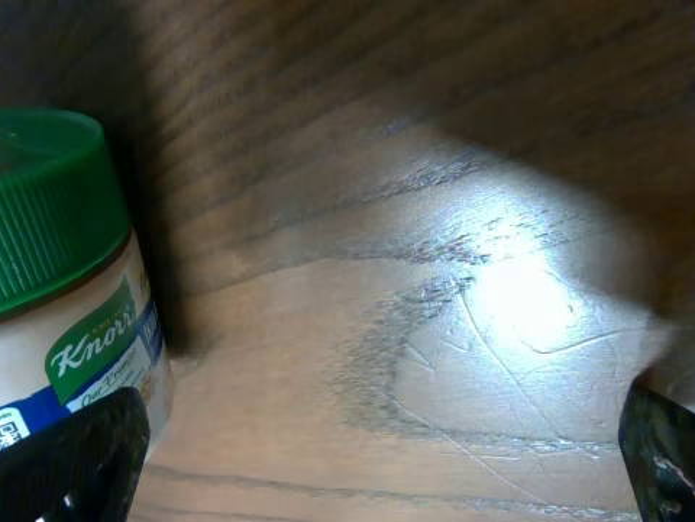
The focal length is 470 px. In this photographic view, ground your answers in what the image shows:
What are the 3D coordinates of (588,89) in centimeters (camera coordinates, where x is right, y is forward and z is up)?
(3.7, 6.9, 2.6)

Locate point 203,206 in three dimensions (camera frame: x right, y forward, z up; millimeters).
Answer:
(-35, 117, 13)

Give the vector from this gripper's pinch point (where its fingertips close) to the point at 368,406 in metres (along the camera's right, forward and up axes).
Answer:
(0.000, 0.031, -0.004)

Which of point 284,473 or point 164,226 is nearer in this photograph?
point 164,226

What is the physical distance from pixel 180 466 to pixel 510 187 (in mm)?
173

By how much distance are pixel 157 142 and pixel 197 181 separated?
0.013 meters

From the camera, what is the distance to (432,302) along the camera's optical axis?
0.101 m

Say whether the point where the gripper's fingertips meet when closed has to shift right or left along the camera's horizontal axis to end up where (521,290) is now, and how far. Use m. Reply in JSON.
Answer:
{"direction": "right", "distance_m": 0.028}

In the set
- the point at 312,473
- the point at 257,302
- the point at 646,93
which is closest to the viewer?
the point at 646,93

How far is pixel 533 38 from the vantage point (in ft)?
0.228

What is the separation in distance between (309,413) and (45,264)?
80 millimetres

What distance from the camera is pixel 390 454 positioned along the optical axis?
0.132m

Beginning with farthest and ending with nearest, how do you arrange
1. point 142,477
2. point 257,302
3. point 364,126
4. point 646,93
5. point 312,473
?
point 142,477
point 312,473
point 257,302
point 364,126
point 646,93

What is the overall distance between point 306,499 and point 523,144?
0.140 m

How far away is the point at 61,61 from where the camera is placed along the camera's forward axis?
11.5 cm

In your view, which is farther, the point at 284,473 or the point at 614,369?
the point at 284,473

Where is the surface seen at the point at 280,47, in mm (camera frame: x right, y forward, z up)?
(-12, 89, 40)

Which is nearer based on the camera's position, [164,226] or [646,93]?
[646,93]

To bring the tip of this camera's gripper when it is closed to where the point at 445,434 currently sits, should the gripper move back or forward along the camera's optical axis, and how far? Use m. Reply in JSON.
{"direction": "forward", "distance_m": 0.024}

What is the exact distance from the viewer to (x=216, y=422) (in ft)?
0.534

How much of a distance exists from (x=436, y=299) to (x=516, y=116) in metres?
0.041

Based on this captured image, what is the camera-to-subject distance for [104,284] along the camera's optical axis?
9.9 centimetres

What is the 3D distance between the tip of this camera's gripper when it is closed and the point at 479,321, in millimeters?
31

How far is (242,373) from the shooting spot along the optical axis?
0.469ft

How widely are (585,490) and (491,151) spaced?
0.084 meters

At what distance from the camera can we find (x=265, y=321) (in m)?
0.127

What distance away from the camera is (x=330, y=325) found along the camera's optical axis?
0.117 metres
